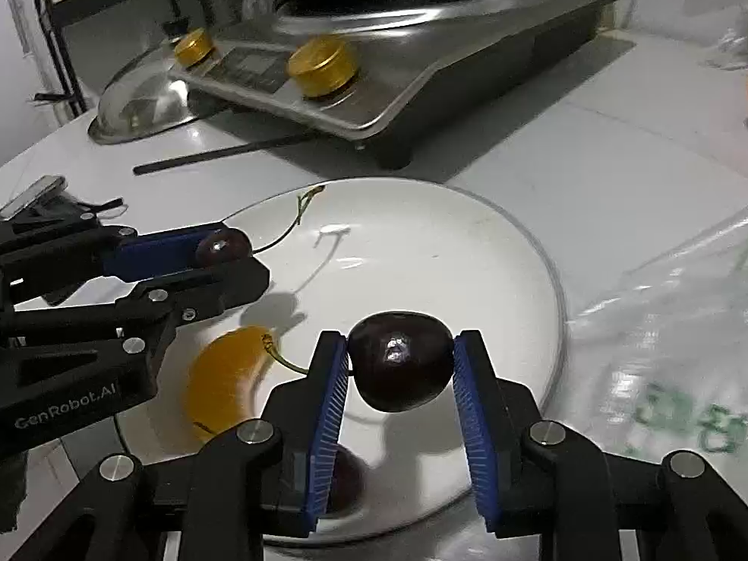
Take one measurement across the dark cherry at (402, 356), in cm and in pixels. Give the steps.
Real size ≈ 2.6 cm
Endpoints: (393, 312), (413, 408)
Size in the image = sqrt((413 - 393)^2 + (408 - 312)^2) = 98 px
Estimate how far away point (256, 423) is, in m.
0.079
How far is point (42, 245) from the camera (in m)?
0.148
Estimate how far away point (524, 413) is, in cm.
8.5
